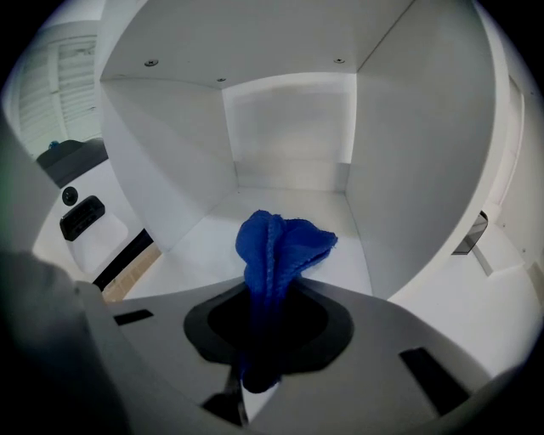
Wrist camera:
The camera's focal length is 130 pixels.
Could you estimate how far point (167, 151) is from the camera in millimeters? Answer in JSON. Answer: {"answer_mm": 137}
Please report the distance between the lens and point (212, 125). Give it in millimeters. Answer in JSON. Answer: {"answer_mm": 202}
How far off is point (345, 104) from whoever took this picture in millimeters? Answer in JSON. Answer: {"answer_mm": 183}
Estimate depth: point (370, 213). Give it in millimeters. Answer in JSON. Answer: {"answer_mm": 127}
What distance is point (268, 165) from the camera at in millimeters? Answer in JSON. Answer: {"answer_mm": 274}
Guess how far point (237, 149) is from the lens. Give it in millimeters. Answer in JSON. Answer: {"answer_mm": 296}
